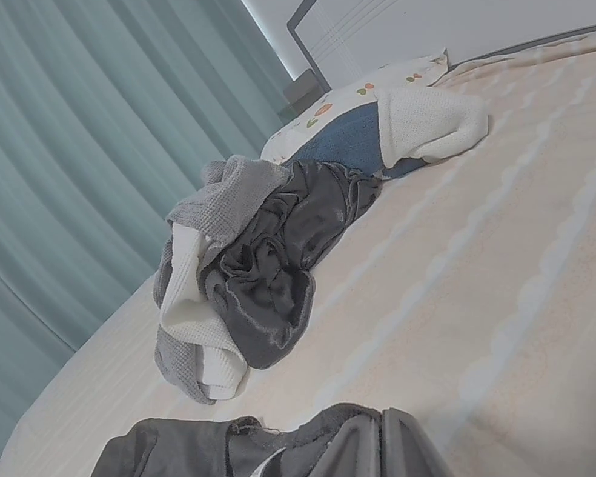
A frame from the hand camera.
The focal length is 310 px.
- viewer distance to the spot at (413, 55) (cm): 75.1
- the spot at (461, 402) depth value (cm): 12.1
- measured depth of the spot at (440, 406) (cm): 12.7
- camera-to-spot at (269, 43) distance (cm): 147.7
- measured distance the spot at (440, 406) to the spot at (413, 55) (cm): 88.6
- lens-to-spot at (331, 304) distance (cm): 26.2
